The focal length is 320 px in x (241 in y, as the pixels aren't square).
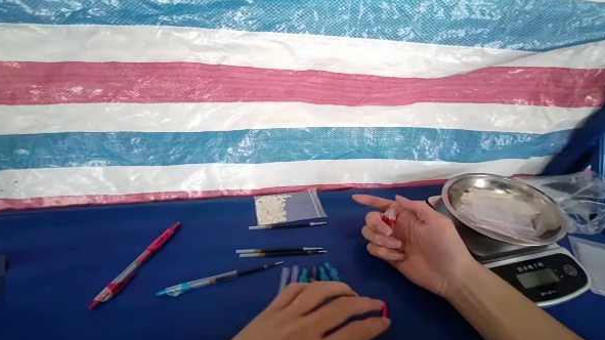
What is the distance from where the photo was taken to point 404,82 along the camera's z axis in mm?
387

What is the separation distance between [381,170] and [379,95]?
18.0cm

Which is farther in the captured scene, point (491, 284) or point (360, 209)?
point (360, 209)

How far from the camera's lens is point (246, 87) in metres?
0.413

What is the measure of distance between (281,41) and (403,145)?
28.1cm

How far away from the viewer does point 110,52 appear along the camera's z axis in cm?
35.8

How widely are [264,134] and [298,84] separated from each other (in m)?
0.120

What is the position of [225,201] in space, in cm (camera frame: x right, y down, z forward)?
(-11.8, 6.3, 51.4)

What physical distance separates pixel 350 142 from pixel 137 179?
0.338 meters

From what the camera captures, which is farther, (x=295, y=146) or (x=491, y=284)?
(x=295, y=146)

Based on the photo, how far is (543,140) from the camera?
1.556ft

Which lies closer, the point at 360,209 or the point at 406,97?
the point at 406,97

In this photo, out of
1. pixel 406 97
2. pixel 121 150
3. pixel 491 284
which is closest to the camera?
pixel 491 284

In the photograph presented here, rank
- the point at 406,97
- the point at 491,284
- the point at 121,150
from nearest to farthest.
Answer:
1. the point at 491,284
2. the point at 406,97
3. the point at 121,150

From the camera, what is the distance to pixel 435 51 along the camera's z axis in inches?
13.57

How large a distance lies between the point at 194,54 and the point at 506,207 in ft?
1.618

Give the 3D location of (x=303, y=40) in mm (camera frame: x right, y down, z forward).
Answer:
(1, -199, 349)

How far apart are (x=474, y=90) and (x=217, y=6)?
0.359 metres

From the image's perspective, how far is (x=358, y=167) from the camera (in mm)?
528

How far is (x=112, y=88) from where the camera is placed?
40.4cm

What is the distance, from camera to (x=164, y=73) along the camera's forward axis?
0.390 metres

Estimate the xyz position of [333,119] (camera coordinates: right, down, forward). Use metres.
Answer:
(0.047, -0.099, 0.469)

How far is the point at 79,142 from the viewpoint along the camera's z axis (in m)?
0.463
